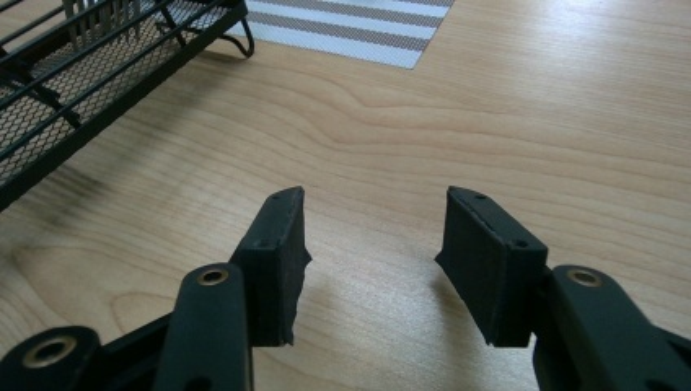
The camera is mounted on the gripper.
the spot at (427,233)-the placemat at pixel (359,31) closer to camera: the spot at (427,233)
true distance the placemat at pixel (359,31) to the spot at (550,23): 10.1 cm
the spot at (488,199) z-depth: 8.8 cm
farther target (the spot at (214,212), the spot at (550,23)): the spot at (550,23)
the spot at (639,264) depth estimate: 11.1 cm
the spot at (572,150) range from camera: 13.8 cm
